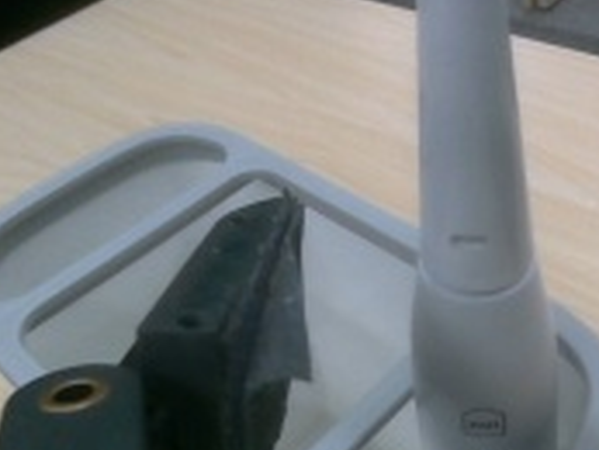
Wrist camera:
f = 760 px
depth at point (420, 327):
10.9 cm
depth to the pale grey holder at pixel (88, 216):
20.8 cm
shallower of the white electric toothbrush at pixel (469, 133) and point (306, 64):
the white electric toothbrush at pixel (469, 133)
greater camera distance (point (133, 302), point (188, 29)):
point (188, 29)
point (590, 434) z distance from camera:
12.0 cm
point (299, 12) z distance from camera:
51.0 cm
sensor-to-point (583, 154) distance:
34.6 cm
